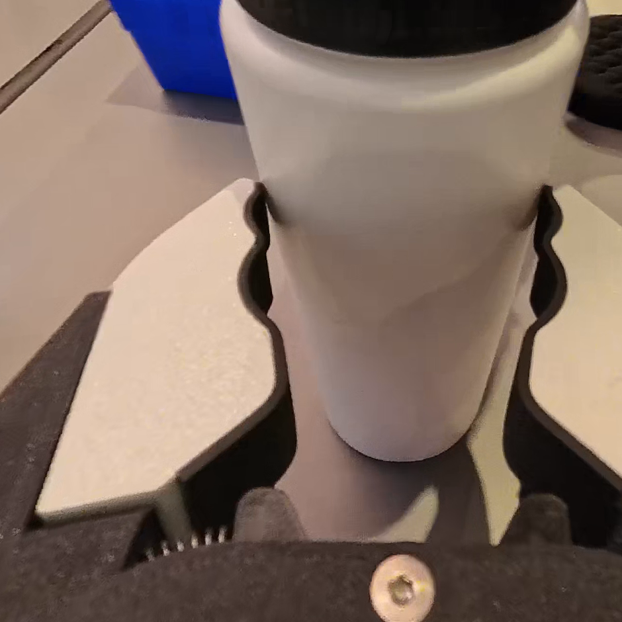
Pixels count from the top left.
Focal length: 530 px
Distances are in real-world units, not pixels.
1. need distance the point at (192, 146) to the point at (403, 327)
0.274 m
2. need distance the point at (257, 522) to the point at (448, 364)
0.099 m
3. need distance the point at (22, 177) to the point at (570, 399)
0.380 m
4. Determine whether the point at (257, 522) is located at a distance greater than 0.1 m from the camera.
No
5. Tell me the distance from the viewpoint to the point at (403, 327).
0.134 m
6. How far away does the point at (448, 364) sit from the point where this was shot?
0.152 m
